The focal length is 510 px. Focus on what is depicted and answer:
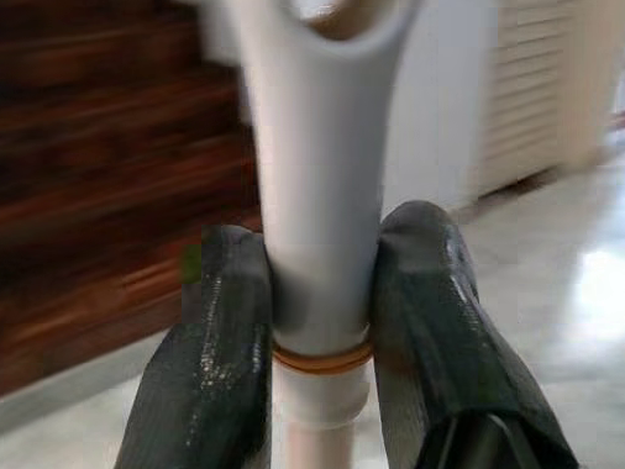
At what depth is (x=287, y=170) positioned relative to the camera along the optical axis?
7.6 centimetres

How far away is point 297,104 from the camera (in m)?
0.068

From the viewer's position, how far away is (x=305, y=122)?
2.76 inches

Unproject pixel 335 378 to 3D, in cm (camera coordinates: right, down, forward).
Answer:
(0.4, 2.8, 10.0)

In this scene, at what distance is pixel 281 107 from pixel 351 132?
0.035 ft

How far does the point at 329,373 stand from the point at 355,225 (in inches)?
1.29

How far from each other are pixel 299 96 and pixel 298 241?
2.4cm

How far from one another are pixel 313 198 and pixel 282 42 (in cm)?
2.4

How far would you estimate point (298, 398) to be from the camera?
0.336ft

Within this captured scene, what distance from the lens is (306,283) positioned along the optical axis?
85mm

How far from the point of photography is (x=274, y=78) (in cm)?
6.7

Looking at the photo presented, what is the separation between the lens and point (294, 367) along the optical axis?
0.096m

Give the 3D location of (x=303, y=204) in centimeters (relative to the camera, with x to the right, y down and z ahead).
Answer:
(-0.1, -0.5, 7.8)

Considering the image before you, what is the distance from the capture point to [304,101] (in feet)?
0.223

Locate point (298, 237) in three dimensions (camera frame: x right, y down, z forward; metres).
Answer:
(-0.002, 0.000, 0.082)

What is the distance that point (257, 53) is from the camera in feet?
0.215
